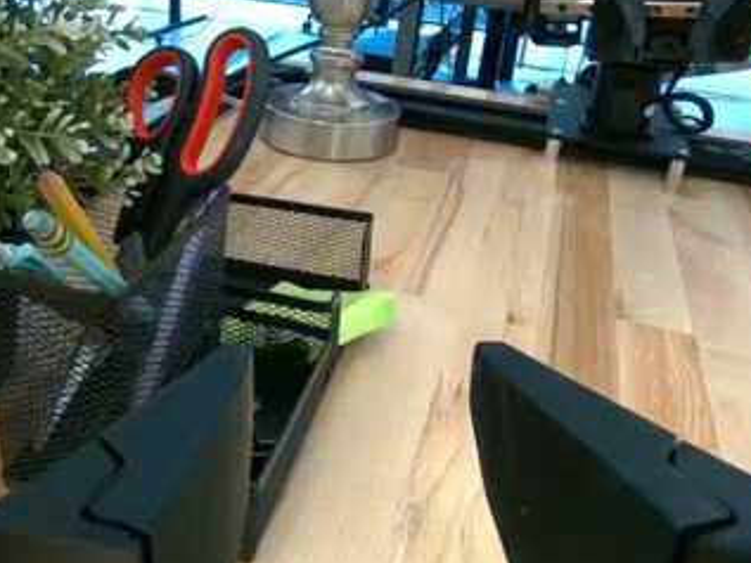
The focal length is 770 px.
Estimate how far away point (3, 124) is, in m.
0.251
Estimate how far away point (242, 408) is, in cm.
9.1
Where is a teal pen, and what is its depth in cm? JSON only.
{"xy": [60, 244], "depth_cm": 25.7}
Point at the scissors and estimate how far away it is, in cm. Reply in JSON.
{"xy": [190, 178], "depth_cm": 31.2}
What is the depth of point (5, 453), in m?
0.298
